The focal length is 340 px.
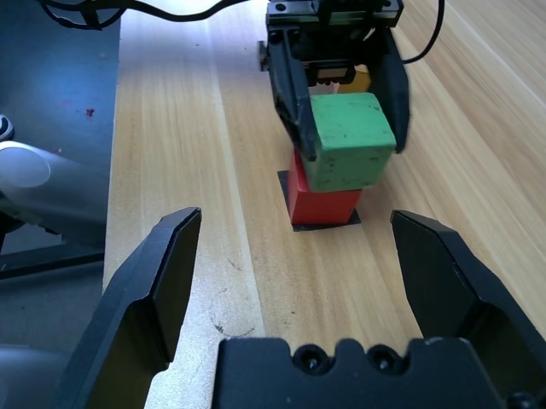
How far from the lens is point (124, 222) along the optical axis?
21.8 centimetres

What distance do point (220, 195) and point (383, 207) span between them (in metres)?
0.12

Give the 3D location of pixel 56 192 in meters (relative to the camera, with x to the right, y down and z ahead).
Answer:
(-0.248, -0.013, 0.392)

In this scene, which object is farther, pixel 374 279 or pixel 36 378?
pixel 36 378

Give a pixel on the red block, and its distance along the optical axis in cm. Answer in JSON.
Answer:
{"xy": [322, 203], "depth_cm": 20.5}

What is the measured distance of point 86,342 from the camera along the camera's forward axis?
2.64 inches

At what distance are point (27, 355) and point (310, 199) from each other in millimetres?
296

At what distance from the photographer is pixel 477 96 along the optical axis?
31.4 cm

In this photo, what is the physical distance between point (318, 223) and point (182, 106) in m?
0.15

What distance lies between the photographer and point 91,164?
112.1cm

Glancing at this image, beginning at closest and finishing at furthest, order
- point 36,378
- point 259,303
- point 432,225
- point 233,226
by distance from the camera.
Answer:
point 432,225 → point 259,303 → point 233,226 → point 36,378

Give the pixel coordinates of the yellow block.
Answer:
[358,81]

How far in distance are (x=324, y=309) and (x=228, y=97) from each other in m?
0.19

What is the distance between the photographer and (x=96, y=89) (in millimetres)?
1329

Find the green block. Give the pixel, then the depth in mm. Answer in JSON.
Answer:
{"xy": [349, 135], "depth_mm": 168}

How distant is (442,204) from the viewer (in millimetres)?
242

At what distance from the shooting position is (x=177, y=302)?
3.75 inches

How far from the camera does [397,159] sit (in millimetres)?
265

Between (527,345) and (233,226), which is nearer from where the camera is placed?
(527,345)

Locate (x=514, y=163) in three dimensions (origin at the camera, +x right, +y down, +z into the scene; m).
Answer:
(0.199, -0.033, 0.268)
